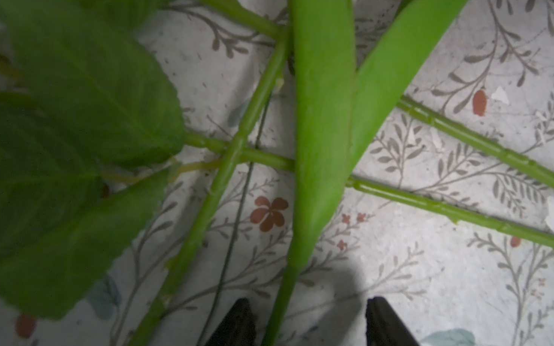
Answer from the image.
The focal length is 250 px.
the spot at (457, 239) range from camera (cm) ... 9.9
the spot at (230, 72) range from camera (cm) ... 9.6
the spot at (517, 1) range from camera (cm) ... 9.9
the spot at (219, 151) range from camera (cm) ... 9.5
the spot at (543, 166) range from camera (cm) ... 9.9
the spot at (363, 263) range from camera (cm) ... 9.9
